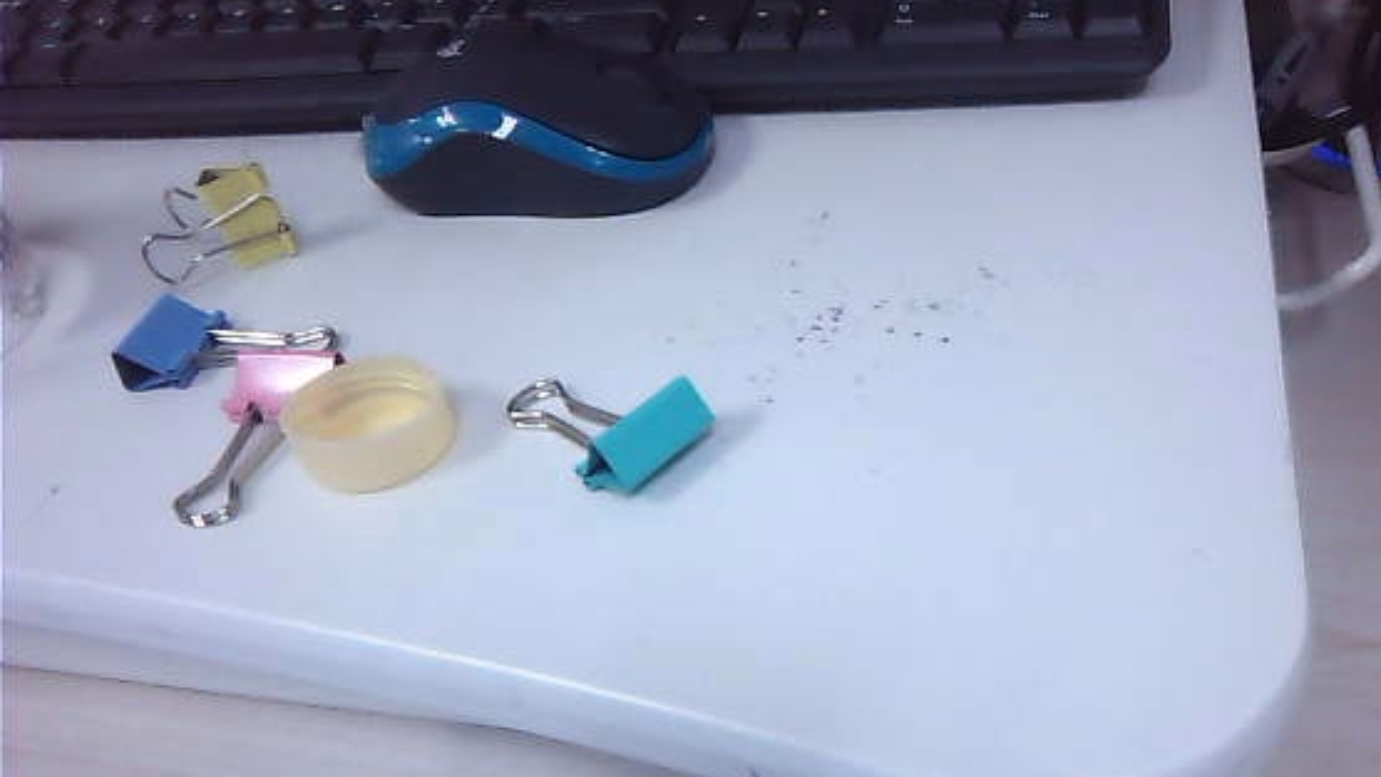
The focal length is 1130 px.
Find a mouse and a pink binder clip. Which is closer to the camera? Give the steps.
Mouse: pixel (527, 120), depth ≈ 29.7 cm
Pink binder clip: pixel (267, 376), depth ≈ 25.7 cm
Compare the depths: 25.7 < 29.7
Closer: pink binder clip
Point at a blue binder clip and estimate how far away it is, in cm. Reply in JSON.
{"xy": [642, 438], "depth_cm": 22.2}
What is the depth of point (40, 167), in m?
0.380
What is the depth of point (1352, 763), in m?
0.232
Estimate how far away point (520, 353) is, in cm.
26.8
